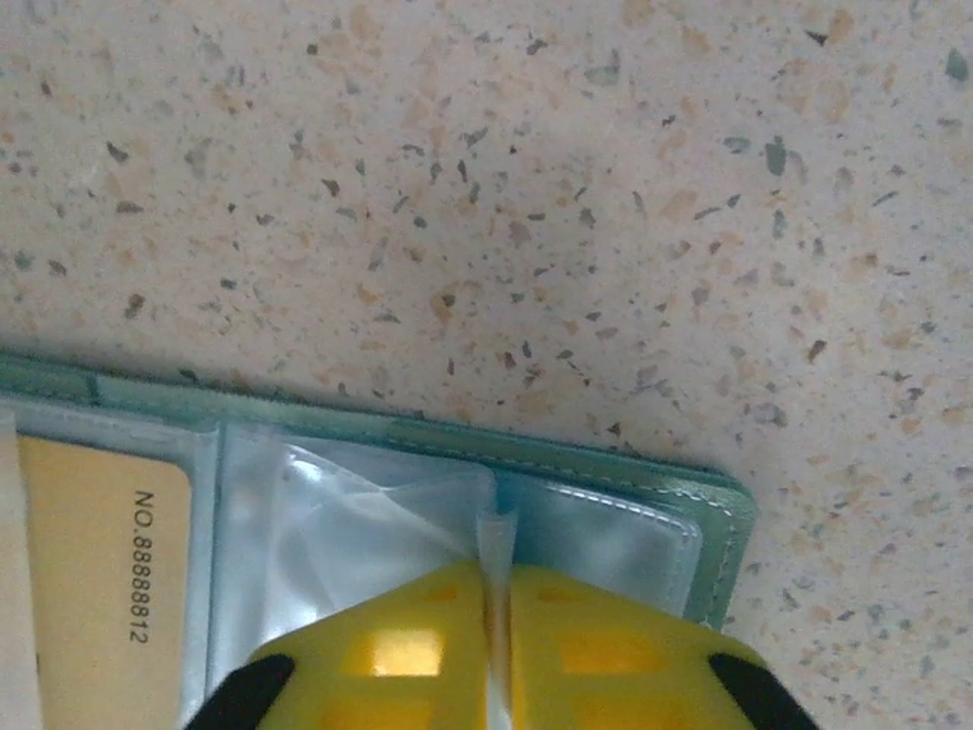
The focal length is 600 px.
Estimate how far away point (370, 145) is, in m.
0.08
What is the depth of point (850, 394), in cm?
9.2
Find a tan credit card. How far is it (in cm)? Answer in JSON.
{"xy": [110, 513], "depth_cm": 9.2}
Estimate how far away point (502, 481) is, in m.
0.09
